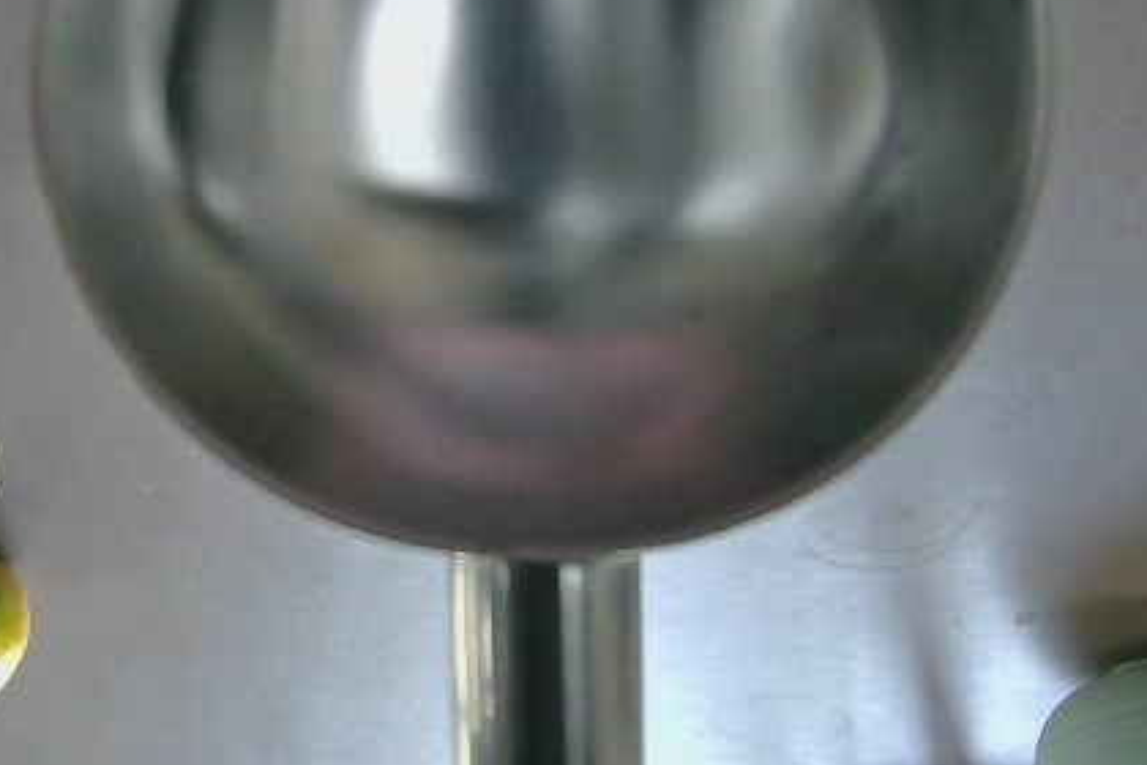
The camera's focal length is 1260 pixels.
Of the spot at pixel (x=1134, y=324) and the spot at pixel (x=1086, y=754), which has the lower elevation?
The spot at pixel (x=1134, y=324) is lower.

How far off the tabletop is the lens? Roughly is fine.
It's 10 inches up.

